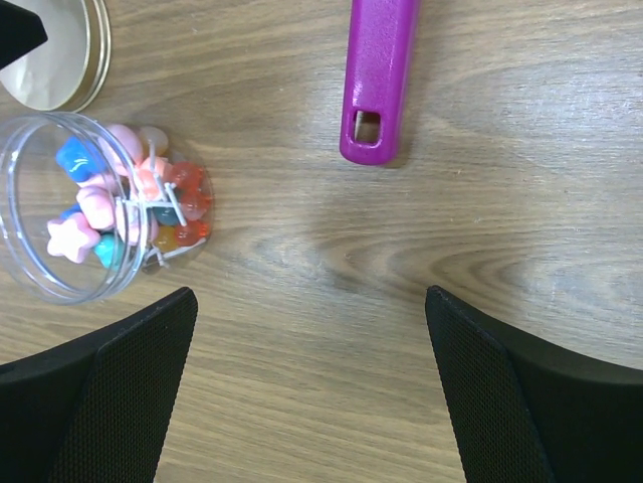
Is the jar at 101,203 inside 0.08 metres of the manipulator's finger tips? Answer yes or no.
No.
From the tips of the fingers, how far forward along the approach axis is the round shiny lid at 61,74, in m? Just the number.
0.140
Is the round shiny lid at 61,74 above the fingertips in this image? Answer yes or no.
Yes.
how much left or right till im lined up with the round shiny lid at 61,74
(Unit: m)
left 0.145
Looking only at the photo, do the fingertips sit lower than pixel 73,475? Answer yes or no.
No.
